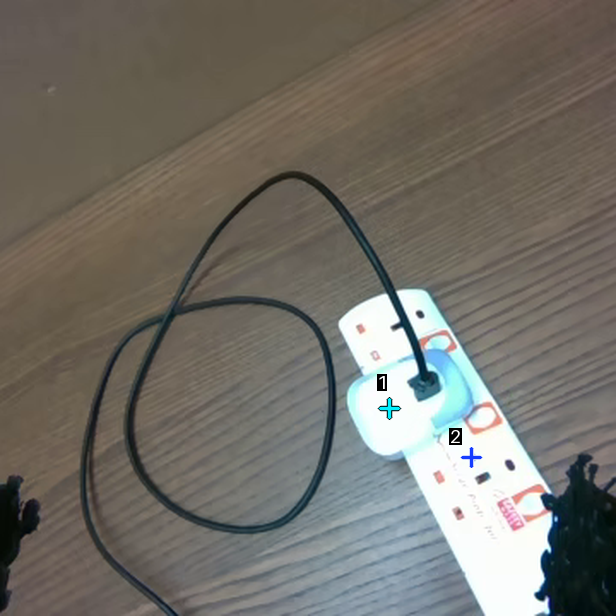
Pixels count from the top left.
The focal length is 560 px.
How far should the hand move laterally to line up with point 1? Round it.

6 cm right

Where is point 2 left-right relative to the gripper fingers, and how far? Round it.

11 cm right

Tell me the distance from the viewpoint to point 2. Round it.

33 cm

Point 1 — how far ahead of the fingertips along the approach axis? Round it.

20 cm

